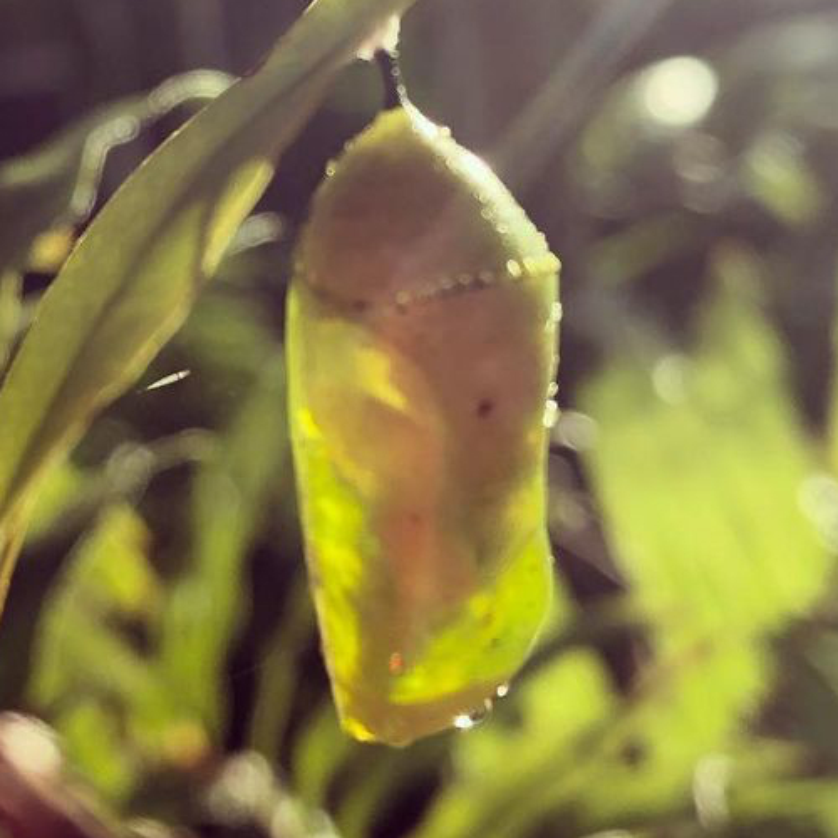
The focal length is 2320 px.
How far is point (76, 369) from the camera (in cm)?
9.7
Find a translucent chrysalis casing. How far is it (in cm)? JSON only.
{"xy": [423, 428], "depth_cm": 9.8}
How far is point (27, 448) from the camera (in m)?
0.098
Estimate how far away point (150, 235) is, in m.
0.096
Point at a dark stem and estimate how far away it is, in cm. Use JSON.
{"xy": [391, 79], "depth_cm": 10.2}
